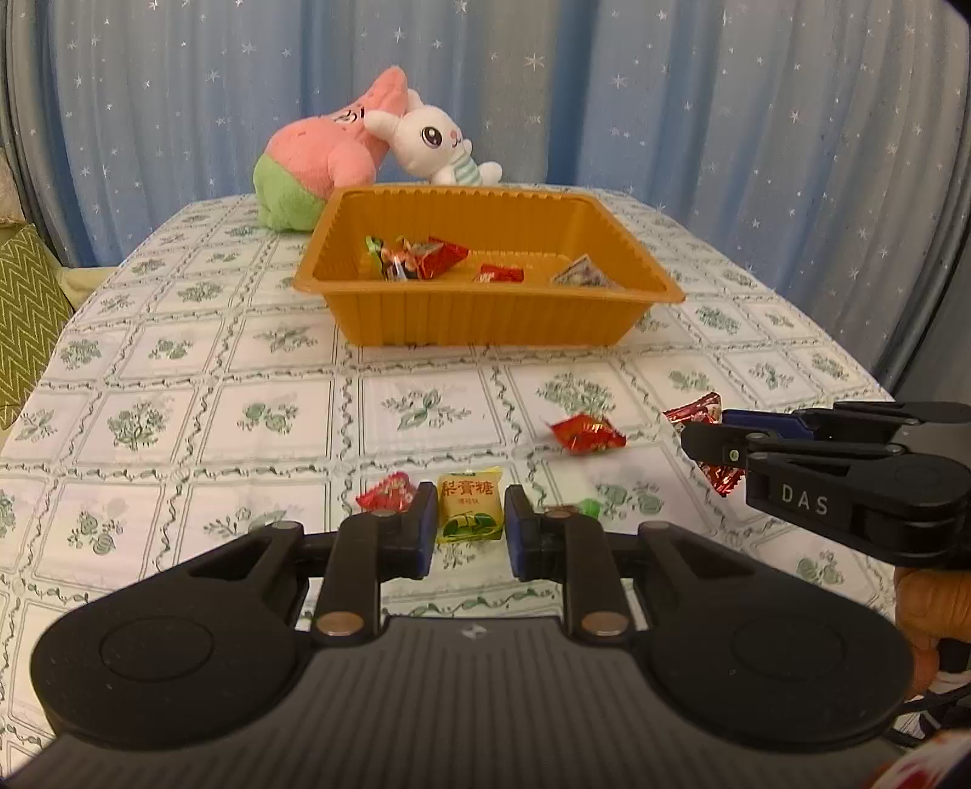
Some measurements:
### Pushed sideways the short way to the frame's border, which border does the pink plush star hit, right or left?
left

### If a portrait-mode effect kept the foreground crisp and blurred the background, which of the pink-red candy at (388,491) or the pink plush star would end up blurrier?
the pink plush star

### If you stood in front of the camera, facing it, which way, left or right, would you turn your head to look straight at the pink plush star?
right

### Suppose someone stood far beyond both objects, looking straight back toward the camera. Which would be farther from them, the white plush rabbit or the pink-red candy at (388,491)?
the pink-red candy

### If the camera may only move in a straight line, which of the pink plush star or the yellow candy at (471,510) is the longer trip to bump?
the pink plush star

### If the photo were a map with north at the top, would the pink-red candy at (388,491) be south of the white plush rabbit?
yes

